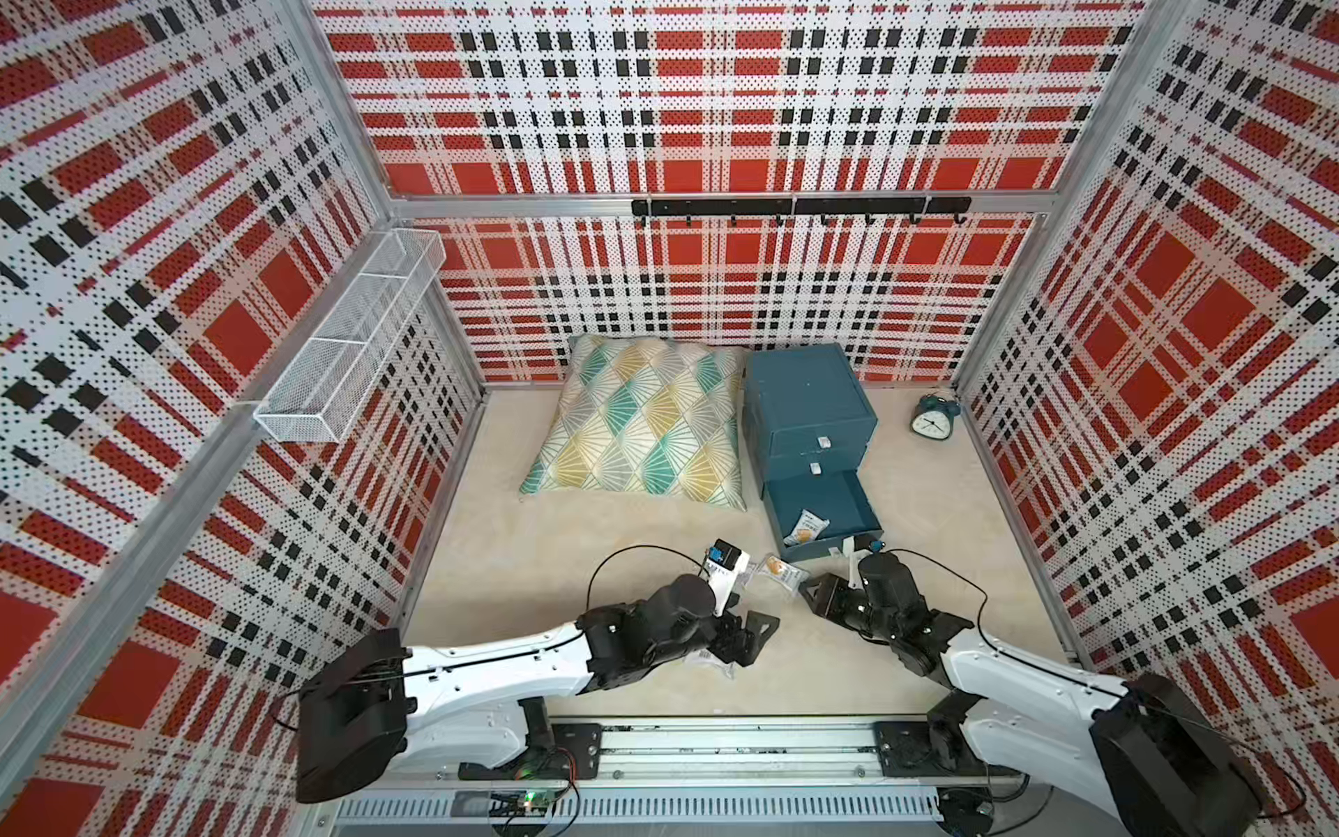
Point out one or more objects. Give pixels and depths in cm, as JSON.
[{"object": "patterned green yellow pillow", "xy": [639, 416], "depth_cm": 96.2}, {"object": "aluminium base rail", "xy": [808, 778], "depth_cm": 73.2}, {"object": "teal alarm clock", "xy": [934, 416], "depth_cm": 109.8}]
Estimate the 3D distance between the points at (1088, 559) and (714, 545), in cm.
68.5
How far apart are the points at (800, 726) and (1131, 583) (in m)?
0.56
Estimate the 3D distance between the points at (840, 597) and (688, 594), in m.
0.31
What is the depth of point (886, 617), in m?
0.67
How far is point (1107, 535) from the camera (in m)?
0.84
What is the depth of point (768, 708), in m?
0.80
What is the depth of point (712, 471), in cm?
93.8
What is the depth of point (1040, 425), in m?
1.00
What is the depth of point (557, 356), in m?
1.25
